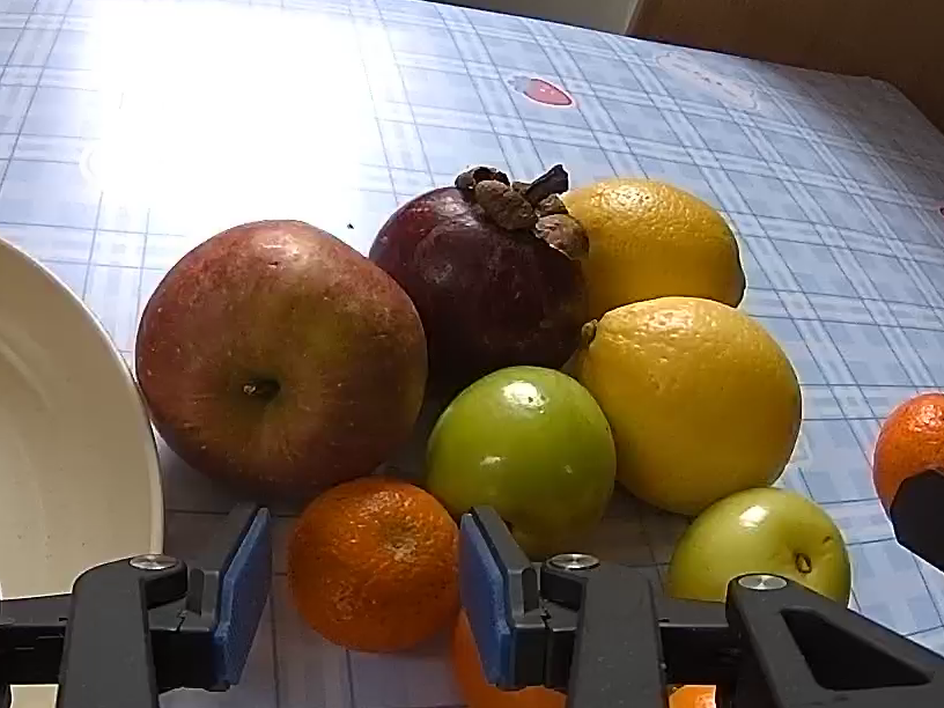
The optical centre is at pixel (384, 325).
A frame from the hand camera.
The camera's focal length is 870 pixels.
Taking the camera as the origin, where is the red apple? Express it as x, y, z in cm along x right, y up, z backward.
-1.7, -0.8, -17.6
